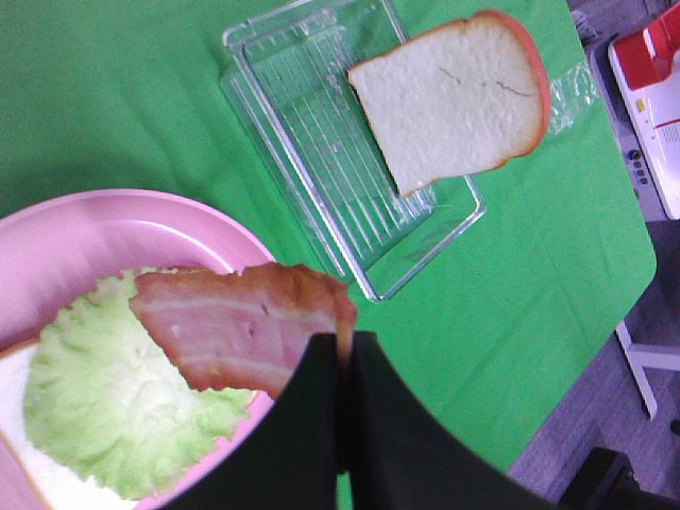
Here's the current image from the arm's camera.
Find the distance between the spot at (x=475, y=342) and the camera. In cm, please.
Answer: 45.8 centimeters
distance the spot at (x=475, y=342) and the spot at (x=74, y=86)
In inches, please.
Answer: 14.1 inches
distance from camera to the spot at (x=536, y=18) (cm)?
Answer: 55.5 centimeters
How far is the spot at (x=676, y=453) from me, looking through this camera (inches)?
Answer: 78.5 inches
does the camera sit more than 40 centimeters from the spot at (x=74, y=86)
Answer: No
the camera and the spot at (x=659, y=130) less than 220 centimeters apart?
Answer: Yes
